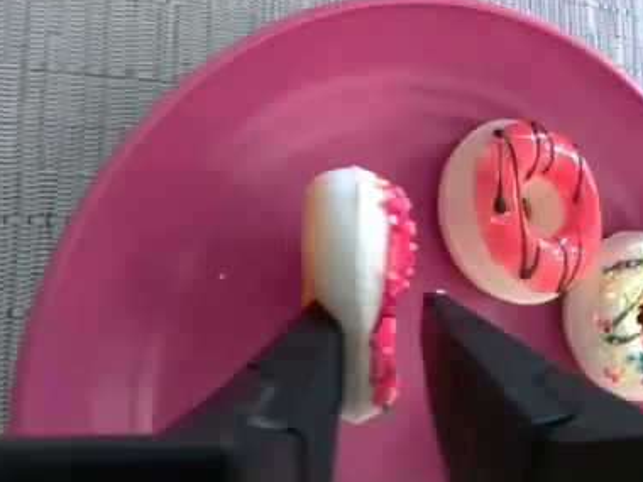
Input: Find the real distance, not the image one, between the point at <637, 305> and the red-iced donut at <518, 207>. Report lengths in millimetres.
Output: 48 mm
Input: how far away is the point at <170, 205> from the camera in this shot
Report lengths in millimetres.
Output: 117 mm
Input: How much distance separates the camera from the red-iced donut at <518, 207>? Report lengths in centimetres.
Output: 13.6 cm
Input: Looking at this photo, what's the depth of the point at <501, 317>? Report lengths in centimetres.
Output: 15.1 cm
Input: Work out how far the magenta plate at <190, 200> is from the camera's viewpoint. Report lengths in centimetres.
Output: 12.0 cm
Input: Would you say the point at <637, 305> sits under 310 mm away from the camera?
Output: yes
